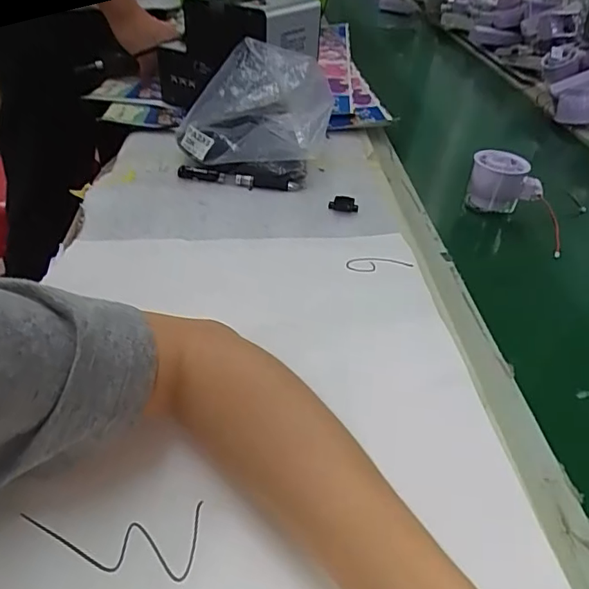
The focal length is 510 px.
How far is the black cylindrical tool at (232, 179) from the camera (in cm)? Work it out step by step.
Edge pixels: (177, 174), (303, 185)
Real size across the view ~ 13.9 cm
Apparent size = sqrt((303 - 177)**2 + (185 - 174)**2) = 126 px
Distance from the camera = focal length * real size / apparent size = 510 * 13.9 / 126 = 56.3 cm
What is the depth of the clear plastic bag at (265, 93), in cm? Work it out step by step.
Edge pixels: (182, 120), (329, 119)
Real size across the view ~ 16.4 cm
Apparent size = sqrt((329 - 182)**2 + (120 - 119)**2) = 147 px
Distance from the camera = focal length * real size / apparent size = 510 * 16.4 / 147 = 56.9 cm
